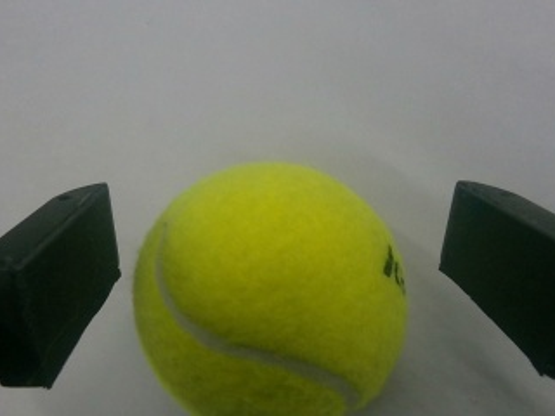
**Question:** please estimate depth for the surface at (87, 212)
**Answer:** Around 0.079m

**Question:** Estimate the camera's range to the surface at (517, 61).
**Answer:** Around 0.144m

**Question:** For this image, determine the depth of the surface at (106, 141).
**Answer:** Around 0.166m

**Question:** closer one? the surface at (96, 299) / the surface at (396, 80)
**Answer:** The surface at (96, 299)

**Question:** From where this photo was taken, how far away is the surface at (328, 61)?
**Answer:** Around 0.160m

**Question:** Depth reading at the surface at (524, 32)?
**Answer:** Around 0.148m

